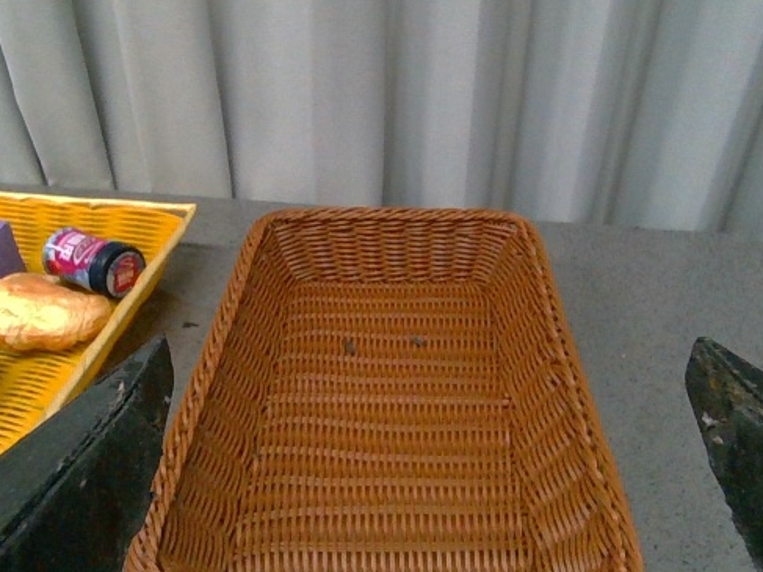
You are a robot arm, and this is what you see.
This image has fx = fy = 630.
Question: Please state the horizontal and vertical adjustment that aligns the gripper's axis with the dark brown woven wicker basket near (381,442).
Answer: The gripper should go 0.1 cm right and 25.5 cm down.

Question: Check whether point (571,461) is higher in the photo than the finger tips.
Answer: No.

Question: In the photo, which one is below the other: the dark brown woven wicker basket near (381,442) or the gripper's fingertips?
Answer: In the photo, the dark brown woven wicker basket near (381,442) is below the gripper's fingertips.

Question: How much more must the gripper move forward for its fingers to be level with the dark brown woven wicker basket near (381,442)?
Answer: Still 19.4 cm.

